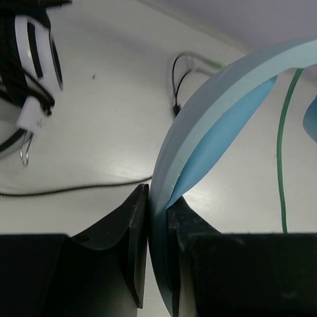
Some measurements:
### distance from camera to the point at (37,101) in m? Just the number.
0.282

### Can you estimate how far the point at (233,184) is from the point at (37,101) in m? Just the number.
0.310

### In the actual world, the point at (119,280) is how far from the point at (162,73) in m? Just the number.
0.395

